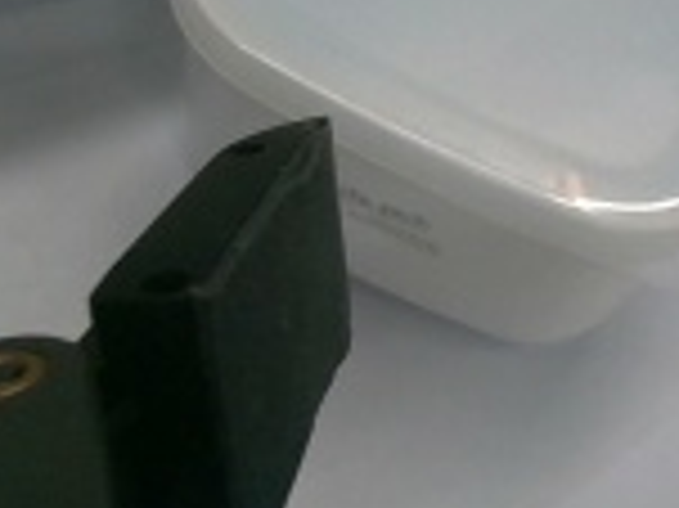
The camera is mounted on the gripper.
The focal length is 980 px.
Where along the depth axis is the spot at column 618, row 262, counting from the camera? Roughly 6.6 inches from the viewpoint.
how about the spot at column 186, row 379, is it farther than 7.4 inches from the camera no
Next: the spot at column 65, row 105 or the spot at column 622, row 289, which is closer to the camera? The closer one is the spot at column 622, row 289.
